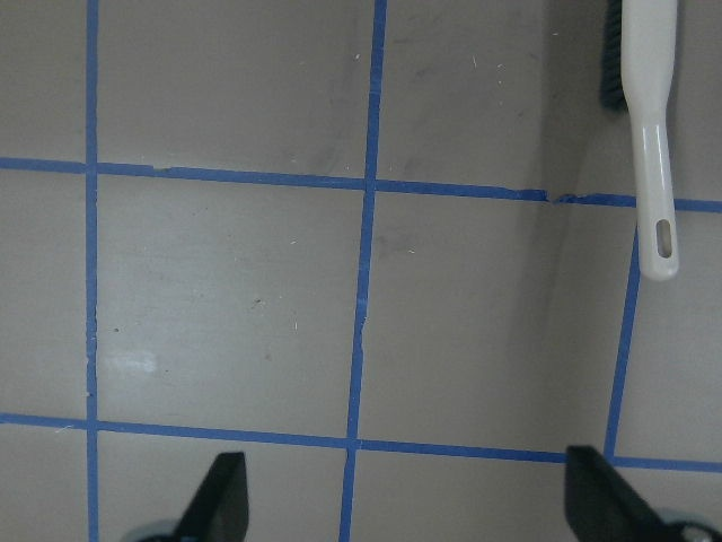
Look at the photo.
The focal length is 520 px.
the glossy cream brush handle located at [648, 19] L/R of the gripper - Right
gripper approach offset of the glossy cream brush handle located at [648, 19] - 24.1 cm
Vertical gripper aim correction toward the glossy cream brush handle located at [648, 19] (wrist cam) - Up
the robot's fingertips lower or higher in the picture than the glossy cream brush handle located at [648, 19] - Lower
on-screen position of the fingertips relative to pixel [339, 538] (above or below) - Above
